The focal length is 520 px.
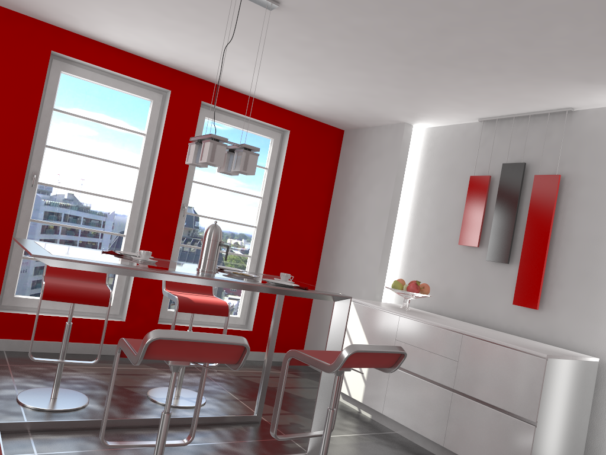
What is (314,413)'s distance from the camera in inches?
121

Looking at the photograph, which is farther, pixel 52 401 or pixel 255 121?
pixel 255 121

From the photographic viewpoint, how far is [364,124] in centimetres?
544

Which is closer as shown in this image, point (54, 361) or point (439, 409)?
point (54, 361)

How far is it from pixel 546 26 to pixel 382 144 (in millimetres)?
2591

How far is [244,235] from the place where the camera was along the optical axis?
5.39 metres

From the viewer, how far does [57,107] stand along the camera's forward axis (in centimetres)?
434

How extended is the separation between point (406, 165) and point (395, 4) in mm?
2553

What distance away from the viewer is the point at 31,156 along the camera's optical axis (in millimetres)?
4265

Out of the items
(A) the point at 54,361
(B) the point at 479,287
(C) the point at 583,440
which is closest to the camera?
(A) the point at 54,361

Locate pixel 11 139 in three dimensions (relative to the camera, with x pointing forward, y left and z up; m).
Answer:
(4.06, 2.26, 0.68)

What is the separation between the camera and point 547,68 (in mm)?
3260

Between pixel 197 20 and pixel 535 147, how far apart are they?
271cm

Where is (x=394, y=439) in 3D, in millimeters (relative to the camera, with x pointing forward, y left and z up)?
(3757, -655, -1519)

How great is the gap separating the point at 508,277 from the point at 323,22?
2.38 metres

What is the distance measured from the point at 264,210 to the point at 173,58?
1.76 metres

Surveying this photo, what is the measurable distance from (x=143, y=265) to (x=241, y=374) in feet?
8.12

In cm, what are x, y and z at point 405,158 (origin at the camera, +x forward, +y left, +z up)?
(509, -99, 67)

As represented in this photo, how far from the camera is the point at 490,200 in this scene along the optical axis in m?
4.36

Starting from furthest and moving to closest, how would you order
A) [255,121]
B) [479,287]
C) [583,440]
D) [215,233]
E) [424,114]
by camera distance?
1. [255,121]
2. [424,114]
3. [479,287]
4. [583,440]
5. [215,233]

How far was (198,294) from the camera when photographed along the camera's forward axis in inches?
156

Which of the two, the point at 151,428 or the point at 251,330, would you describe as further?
the point at 251,330

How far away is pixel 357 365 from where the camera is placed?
2.38m
